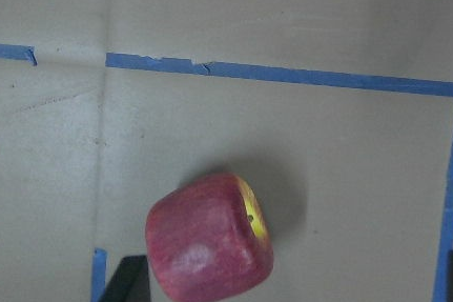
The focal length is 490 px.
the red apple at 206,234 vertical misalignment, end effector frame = Down 4 cm.
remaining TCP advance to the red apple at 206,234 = 12 cm.
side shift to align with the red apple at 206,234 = Left 4 cm.
